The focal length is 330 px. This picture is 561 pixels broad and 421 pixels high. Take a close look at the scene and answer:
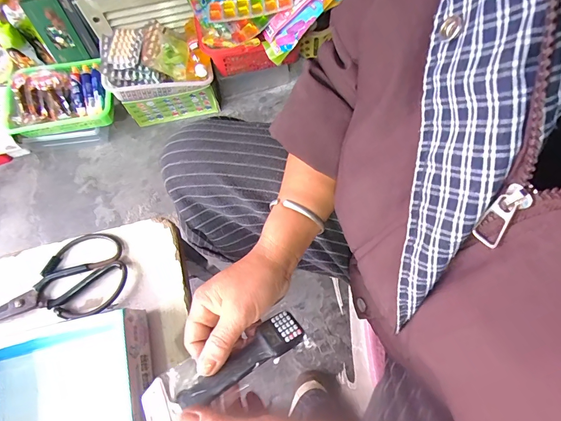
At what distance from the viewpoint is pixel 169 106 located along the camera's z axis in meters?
0.92

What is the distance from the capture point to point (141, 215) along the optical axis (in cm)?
88.8

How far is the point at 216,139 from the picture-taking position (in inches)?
15.51

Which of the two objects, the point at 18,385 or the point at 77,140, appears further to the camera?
the point at 77,140

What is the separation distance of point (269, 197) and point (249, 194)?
2.3 centimetres

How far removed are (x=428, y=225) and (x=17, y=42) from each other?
1.04m

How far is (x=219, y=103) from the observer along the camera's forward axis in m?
0.96

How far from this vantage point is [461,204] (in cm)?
15.6

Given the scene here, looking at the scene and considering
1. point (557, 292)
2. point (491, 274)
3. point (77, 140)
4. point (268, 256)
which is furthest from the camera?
point (77, 140)

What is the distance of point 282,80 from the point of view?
38.91 inches

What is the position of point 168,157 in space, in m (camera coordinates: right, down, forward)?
(-0.135, -0.064, 0.403)

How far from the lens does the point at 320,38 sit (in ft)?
3.15

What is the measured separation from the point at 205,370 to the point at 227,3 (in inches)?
32.10

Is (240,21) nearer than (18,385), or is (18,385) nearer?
(18,385)

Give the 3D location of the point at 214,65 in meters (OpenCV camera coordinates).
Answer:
(-0.170, -0.375, 0.862)

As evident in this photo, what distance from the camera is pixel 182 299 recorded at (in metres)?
0.38

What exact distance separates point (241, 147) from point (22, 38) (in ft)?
2.57

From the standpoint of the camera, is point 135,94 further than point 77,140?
No

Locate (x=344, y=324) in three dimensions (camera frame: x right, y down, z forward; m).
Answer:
(0.149, 0.265, 0.776)

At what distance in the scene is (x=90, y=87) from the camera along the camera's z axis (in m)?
0.87

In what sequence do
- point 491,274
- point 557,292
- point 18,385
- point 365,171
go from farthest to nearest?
point 18,385
point 365,171
point 491,274
point 557,292

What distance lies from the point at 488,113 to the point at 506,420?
0.14 metres

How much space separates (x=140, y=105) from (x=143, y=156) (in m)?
0.15
